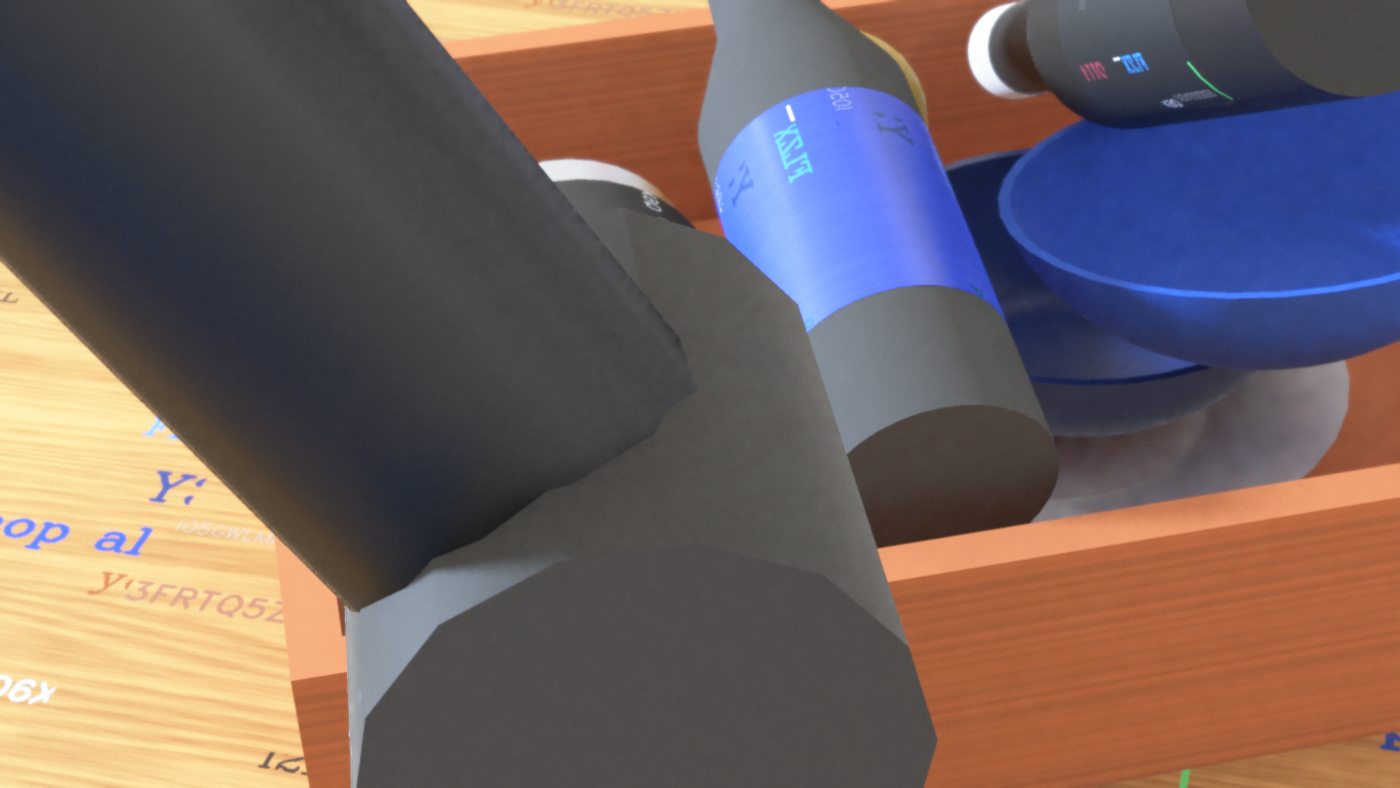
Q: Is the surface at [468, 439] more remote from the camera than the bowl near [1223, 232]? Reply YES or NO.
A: NO
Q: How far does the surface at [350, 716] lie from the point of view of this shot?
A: 36.2 centimetres or so.
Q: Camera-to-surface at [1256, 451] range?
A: 70.0 centimetres from the camera.
